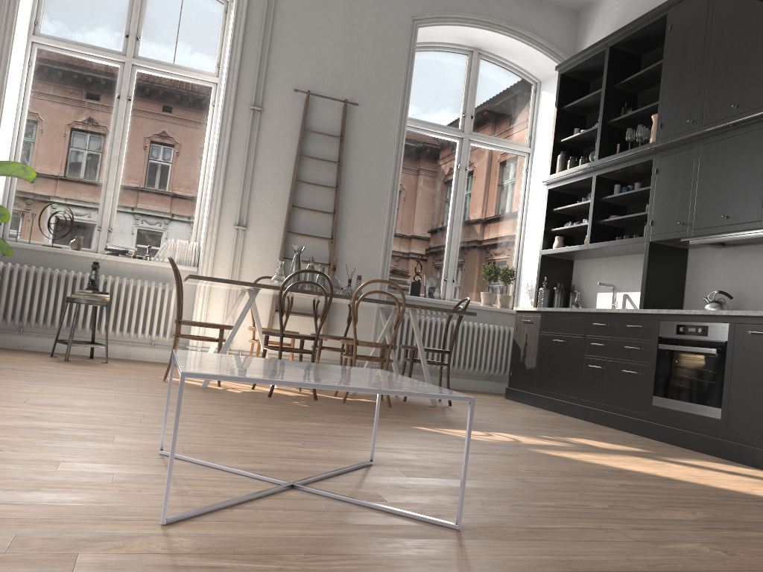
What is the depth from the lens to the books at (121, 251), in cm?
625.5
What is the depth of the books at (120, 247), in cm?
627.2
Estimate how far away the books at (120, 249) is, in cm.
624.5
